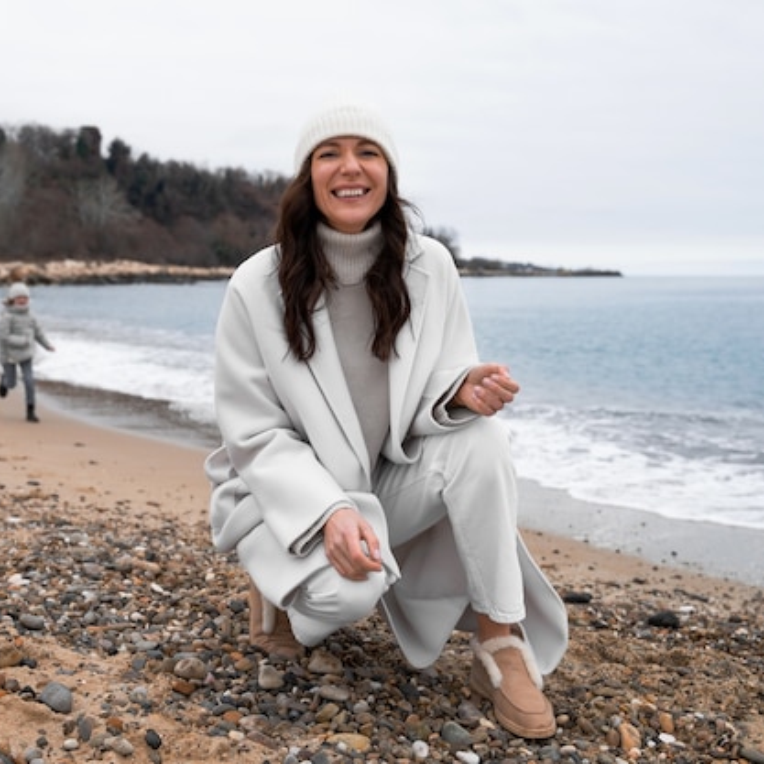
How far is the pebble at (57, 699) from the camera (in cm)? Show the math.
Opposite edges: (37, 697), (73, 697)
Actual span ≈ 9.5 cm
Span in the image = 73 - 37 = 36 px
Focal length ≈ 940 px
Distance = focal length · actual span / span in the image = 940 · 9.5 / 36 = 248.1 cm
